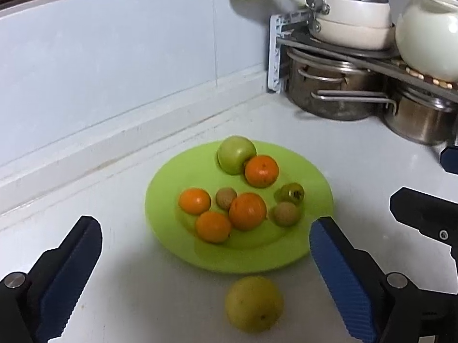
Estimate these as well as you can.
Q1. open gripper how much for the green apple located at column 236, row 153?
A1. Roughly 4.2 centimetres

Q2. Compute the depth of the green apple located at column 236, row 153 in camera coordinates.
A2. Roughly 37.6 centimetres

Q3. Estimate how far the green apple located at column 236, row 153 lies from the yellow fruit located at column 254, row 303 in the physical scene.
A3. Roughly 20.3 centimetres

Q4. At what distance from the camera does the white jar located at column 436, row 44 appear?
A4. Roughly 31.8 centimetres

